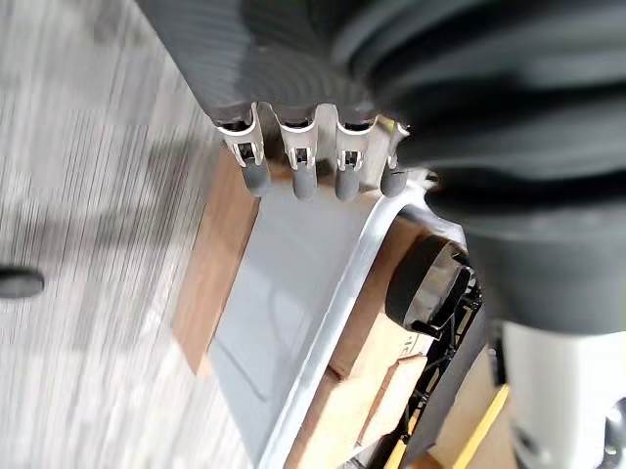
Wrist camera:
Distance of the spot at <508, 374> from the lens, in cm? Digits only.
7.0
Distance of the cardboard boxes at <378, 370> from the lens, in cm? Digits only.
54.9
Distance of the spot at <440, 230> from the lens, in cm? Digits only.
40.1
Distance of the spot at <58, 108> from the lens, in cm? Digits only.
48.3
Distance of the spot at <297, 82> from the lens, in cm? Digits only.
8.0
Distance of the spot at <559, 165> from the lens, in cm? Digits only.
4.8
